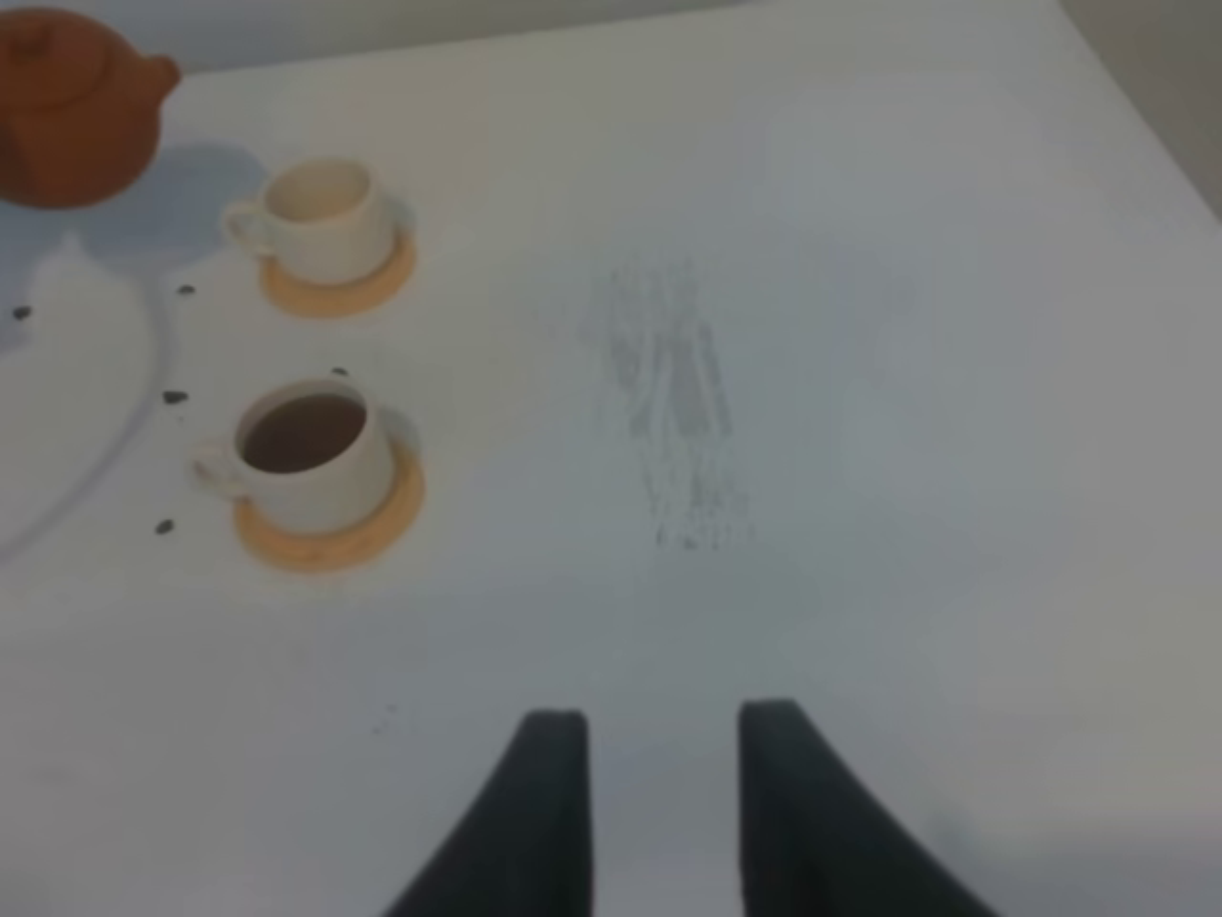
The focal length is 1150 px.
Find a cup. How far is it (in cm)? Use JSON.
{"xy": [319, 218], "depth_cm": 52.1}
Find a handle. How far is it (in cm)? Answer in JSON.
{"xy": [239, 214], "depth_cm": 51.6}
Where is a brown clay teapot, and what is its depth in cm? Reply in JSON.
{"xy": [83, 96], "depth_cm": 43.2}
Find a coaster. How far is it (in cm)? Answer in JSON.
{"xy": [354, 545], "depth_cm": 42.1}
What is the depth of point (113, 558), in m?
0.433
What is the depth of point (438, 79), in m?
0.641
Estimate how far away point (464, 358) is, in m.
0.489
